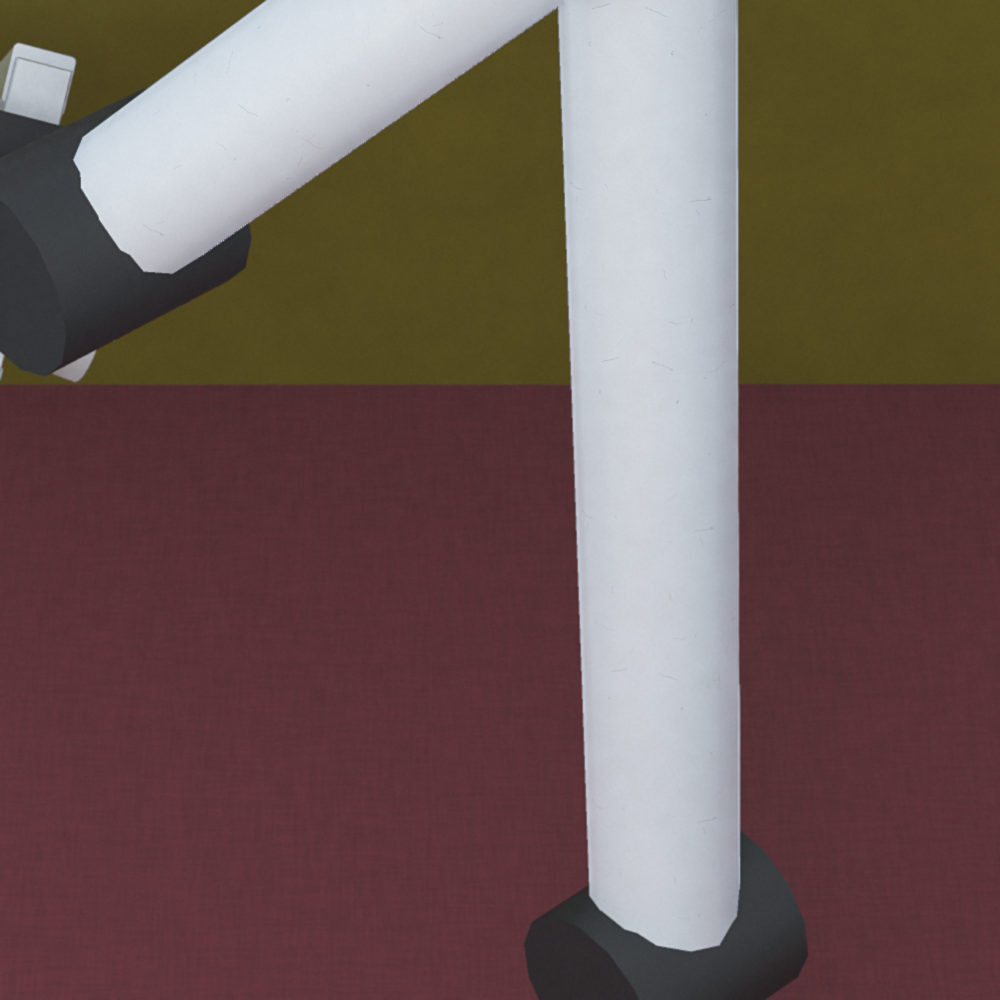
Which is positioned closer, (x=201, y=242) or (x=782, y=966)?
(x=201, y=242)

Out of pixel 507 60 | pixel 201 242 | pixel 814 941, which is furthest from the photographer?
pixel 507 60

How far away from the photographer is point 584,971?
1.270 meters

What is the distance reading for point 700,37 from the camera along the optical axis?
3.461ft

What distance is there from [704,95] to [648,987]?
319mm

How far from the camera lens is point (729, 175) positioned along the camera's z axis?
1093 mm

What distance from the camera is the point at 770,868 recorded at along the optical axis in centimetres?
128.4

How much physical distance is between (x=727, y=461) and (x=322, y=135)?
0.504 feet

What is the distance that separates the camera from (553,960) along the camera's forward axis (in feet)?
4.210

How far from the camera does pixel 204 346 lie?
1679mm

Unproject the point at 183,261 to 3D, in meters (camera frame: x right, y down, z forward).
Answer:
(-0.091, -0.068, 1.151)

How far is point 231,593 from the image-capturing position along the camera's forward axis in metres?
1.602

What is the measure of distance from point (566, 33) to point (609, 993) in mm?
342

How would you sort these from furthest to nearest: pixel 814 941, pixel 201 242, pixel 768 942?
pixel 814 941, pixel 768 942, pixel 201 242

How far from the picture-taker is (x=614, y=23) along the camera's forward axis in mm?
1050

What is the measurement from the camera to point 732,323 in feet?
3.692

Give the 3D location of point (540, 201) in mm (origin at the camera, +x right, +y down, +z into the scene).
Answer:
(16, -121, 1632)

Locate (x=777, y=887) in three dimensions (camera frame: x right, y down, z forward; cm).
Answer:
(8.8, 12.4, 128.2)

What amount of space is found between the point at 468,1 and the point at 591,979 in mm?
355

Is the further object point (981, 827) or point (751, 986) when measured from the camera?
point (981, 827)

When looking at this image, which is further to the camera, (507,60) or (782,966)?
(507,60)

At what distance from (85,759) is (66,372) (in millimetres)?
158

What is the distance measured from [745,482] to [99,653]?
279 millimetres
